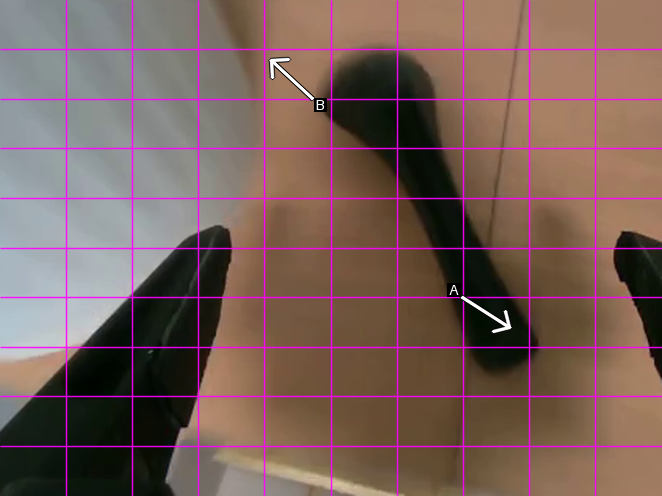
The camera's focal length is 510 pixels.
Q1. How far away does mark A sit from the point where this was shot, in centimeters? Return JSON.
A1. {"value_cm": 13.8}

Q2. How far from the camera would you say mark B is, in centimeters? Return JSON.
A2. {"value_cm": 19.3}

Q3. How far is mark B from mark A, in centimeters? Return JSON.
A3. {"value_cm": 12.8}

